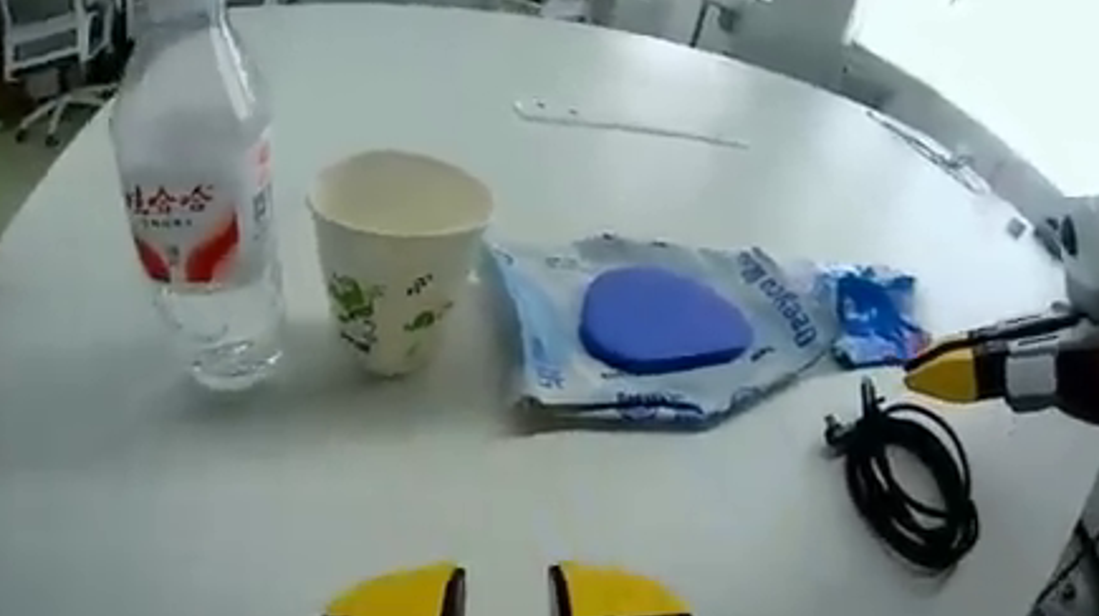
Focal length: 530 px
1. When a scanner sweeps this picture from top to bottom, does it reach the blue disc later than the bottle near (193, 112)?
yes
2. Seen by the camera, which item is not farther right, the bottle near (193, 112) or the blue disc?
the bottle
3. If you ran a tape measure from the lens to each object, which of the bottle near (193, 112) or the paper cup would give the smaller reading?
the bottle
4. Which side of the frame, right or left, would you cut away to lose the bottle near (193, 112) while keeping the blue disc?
left
